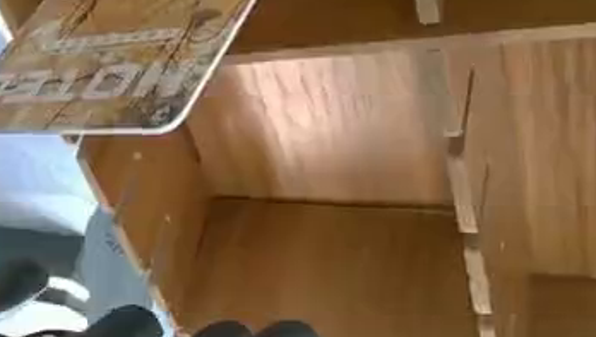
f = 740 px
Input: Check: the brown printed card @ (129,29) nearer than 6 cm to camera? (Y/N)
Output: N
Input: Where along the depth axis is the spot at (146,108), counting from the camera? In centimeters, please.
Output: 10.6
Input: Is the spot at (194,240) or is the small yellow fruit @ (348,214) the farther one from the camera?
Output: no small yellow fruit in view
Input: Depth to the spot at (137,52), please. In centimeters, please.
Output: 11.8
